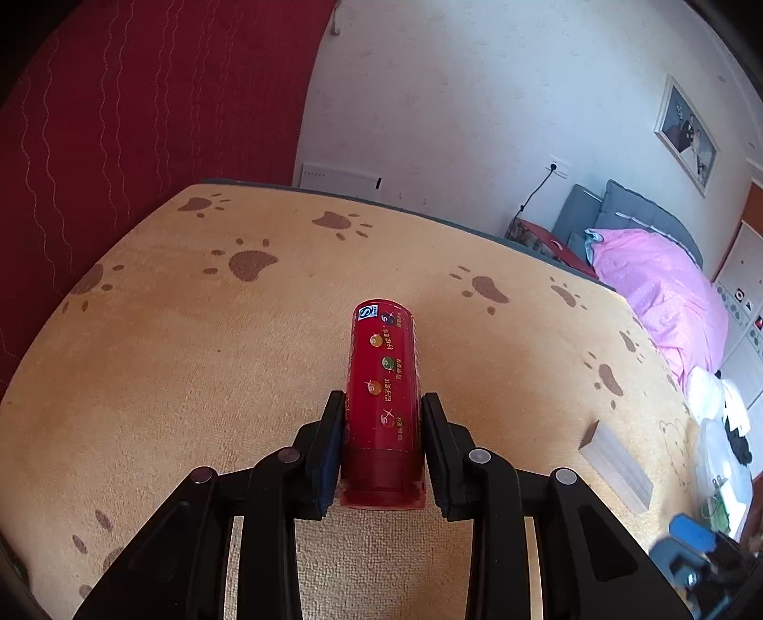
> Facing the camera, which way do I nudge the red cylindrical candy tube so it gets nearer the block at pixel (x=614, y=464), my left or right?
Left
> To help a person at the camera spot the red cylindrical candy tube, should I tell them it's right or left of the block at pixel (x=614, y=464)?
Left
